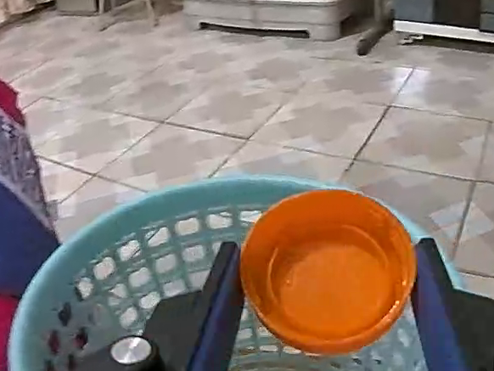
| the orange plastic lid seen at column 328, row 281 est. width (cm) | 4.0 |
